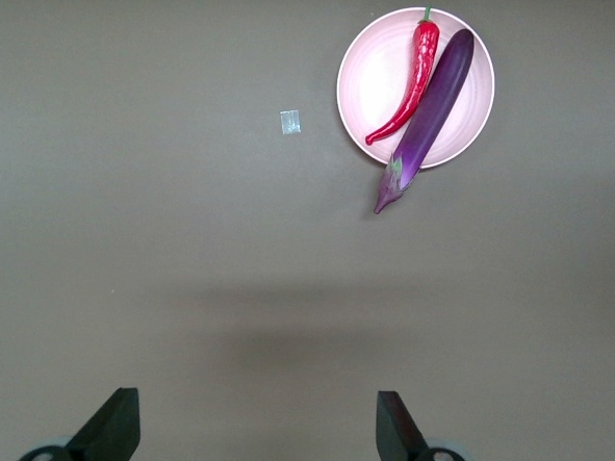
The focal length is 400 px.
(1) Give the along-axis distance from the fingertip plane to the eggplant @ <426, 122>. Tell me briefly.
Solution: The along-axis distance from the fingertips to the eggplant @ <426, 122> works out to 345 millimetres.
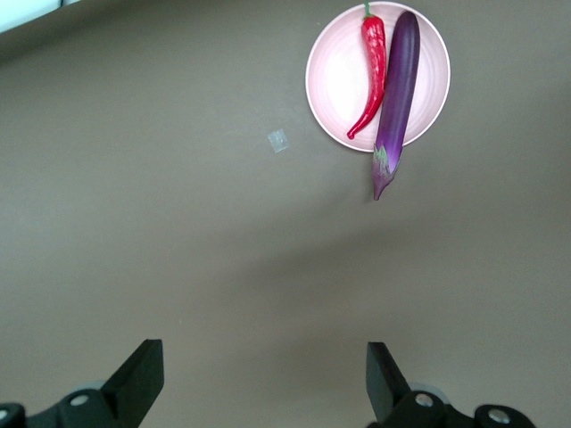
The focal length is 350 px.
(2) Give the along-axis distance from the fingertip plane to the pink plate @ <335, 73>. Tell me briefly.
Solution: The along-axis distance from the fingertips to the pink plate @ <335, 73> works out to 353 millimetres.
